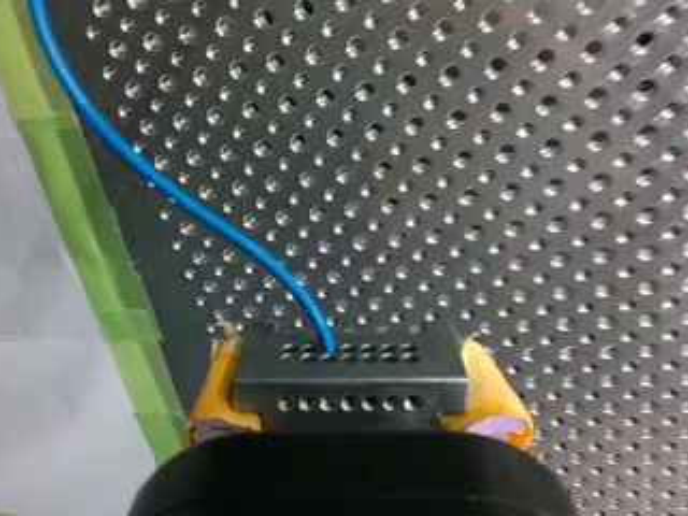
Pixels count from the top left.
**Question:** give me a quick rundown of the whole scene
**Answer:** The camera looks down at a shiny metal surface covered in a regular pattern of holes or dimples, with green tape and a pale area along the left side. Near the bottom, two orange-yellow gripper fingers sit on either side of a grey block with rows of holes, and a blue cable curves from the upper left into it. A dark rounded shape covers the bottom edge.

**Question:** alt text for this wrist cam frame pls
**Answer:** A gripper with orange-yellow fingertips holds a grey block with rows of holes and a blue cable in it, above a dimpled metal surface.

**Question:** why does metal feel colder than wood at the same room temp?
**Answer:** Metal conducts heat away from your skin faster than wood does, so it feels colder.

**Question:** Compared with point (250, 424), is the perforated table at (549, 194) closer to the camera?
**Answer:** no

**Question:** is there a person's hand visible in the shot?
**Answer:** No, there's no hand in view.

